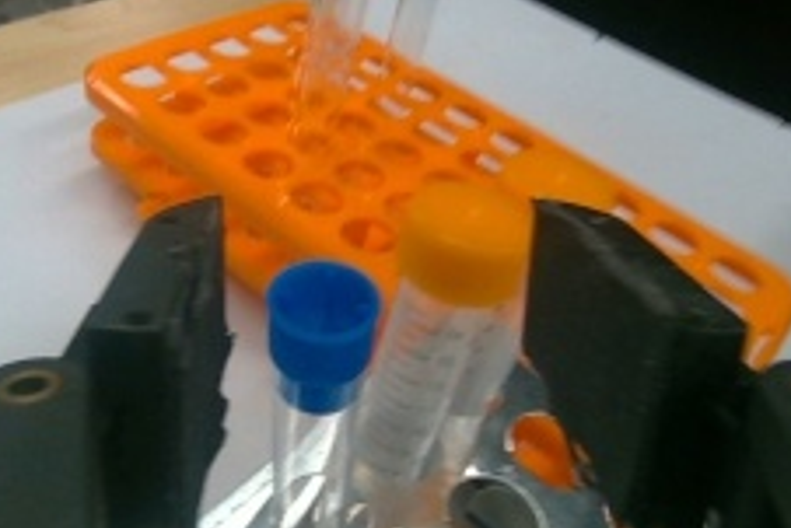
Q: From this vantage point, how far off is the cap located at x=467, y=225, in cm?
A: Approx. 11.8 cm.
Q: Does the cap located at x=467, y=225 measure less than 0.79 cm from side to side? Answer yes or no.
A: No.
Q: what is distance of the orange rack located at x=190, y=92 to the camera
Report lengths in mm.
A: Approx. 284 mm.
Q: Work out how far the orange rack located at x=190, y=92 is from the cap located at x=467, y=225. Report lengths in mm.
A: Approx. 187 mm.
